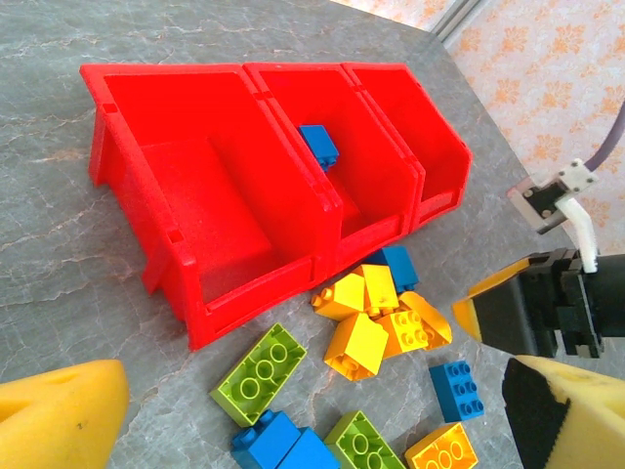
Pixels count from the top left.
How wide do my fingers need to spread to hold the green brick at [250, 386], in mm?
32 mm, roughly.
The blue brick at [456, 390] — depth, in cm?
Looks like 33.4 cm.
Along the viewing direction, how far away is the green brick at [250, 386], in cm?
About 25.2 cm.
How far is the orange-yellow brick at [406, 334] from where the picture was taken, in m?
Roughly 0.308 m.
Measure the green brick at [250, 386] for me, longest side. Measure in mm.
It's about 66 mm long.
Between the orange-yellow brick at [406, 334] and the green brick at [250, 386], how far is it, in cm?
The distance is about 13.2 cm.
